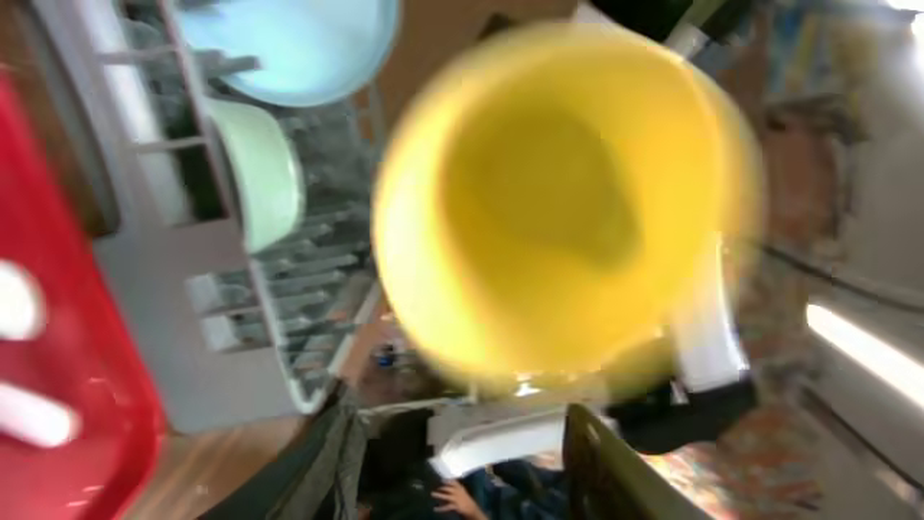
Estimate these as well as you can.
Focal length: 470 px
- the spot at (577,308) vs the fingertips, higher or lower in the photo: higher
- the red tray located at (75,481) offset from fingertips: 22.3 centimetres to the left, 16.0 centimetres down and 11.3 centimetres forward
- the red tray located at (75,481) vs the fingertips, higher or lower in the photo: lower
